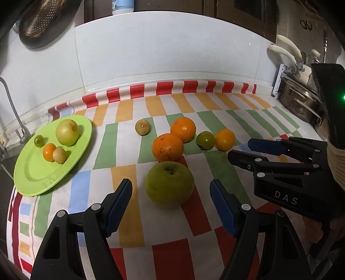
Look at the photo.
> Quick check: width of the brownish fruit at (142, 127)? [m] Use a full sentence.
A grasp on the brownish fruit at (142, 127) requires a jaw opening of about 0.026 m.
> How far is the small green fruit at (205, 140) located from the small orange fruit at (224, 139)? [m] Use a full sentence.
In the real scene, the small green fruit at (205, 140) and the small orange fruit at (224, 139) are separated by 0.030 m, point to point.
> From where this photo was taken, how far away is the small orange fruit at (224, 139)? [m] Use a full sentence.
The small orange fruit at (224, 139) is at a depth of 0.187 m.
